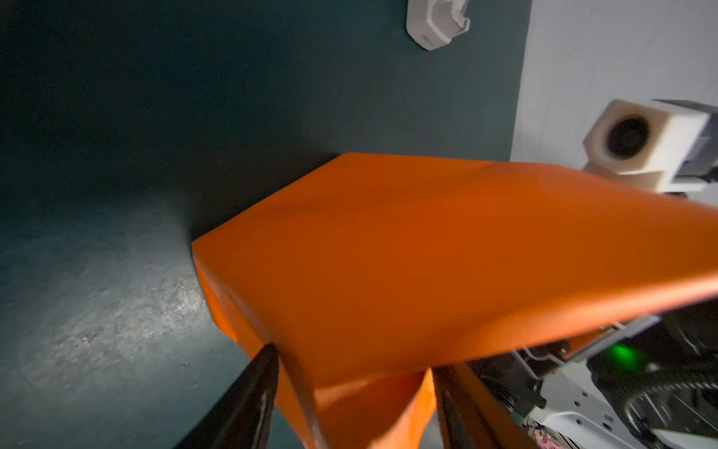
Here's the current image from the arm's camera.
Operator: Depth reading at the small white-grey tape dispenser at <436, 23>?
Robot: Around 233 mm
Operator: Tell me by how much the spot at <607, 98> is farther from the camera than the spot at <95, 416>.
Robot: Around 325 mm
Operator: What's the depth of the spot at <639, 141> in this frame?
Robot: Around 133 mm
Operator: Which one's nearer, the spot at <572, 78> or the spot at <233, 380>?
Robot: The spot at <233, 380>
